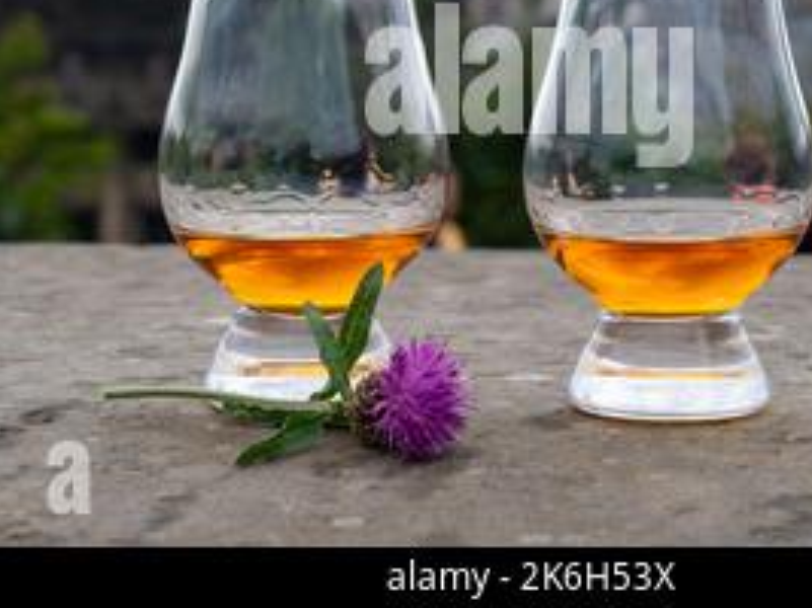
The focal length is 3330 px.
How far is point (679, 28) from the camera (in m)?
0.721
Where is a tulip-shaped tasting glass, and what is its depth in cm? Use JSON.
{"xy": [670, 150], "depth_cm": 72.1}
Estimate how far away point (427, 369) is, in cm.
70.7
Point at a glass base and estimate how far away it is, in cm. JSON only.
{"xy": [670, 369], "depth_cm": 74.2}
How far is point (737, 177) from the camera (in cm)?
72.4
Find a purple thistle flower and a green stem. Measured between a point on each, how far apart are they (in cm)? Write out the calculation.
Purple thistle flower: pixel (415, 402), depth ≈ 70.5 cm
Green stem: pixel (217, 399), depth ≈ 73.1 cm
Difference in the image plane ≈ 4.4 cm
Depth difference = 73.1 - 70.5 = 2.6 cm
Distance = sqrt(difference in the image plane^2 + depth difference^2) = sqrt(4.4^2 + 2.6^2) = 5.1 cm
